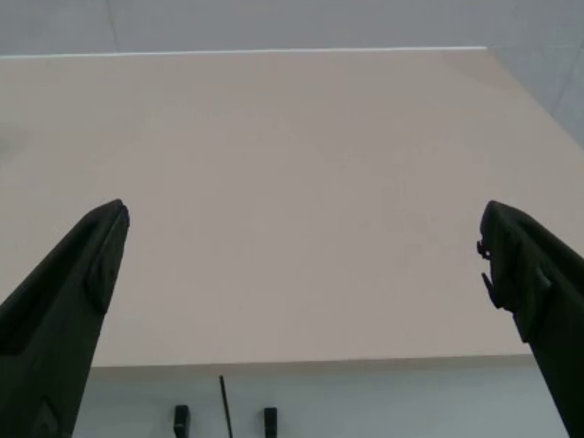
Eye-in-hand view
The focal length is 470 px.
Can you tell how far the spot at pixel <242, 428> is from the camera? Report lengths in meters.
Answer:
0.435
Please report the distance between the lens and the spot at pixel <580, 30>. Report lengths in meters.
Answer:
0.820
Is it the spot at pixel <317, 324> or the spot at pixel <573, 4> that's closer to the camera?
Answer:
spot at pixel <317, 324>
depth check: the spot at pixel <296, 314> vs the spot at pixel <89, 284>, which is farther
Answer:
spot at pixel <296, 314>
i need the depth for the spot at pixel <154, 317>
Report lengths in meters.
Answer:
0.349
